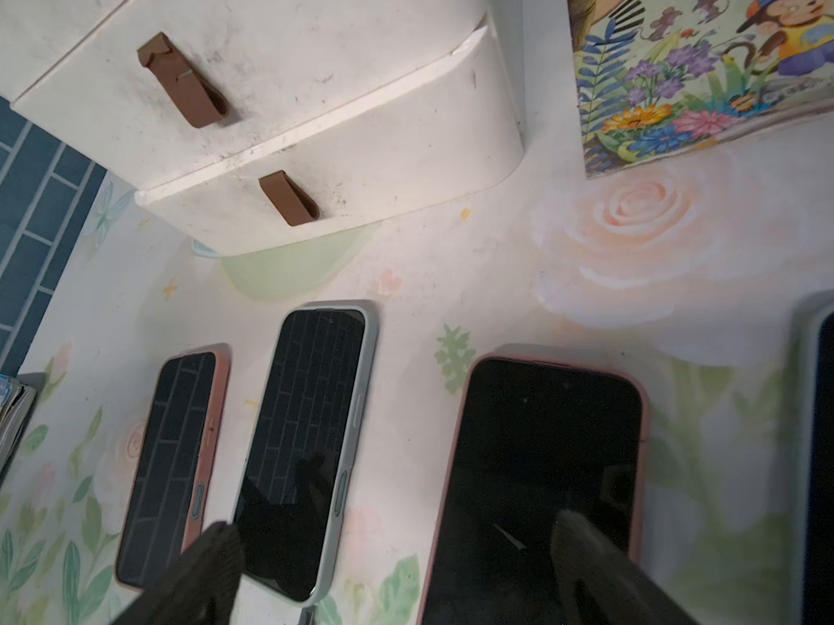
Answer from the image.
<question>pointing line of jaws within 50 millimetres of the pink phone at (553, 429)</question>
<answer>No.</answer>
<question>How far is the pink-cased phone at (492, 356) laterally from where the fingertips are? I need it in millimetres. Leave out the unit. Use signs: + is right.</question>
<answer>+50</answer>
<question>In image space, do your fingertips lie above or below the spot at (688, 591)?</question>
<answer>Above.</answer>
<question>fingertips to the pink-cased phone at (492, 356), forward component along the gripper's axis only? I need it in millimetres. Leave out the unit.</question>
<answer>95</answer>
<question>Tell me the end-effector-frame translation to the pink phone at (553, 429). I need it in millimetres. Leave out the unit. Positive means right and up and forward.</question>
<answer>[+70, -25, +63]</answer>
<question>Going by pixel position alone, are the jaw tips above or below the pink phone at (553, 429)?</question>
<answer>Below.</answer>
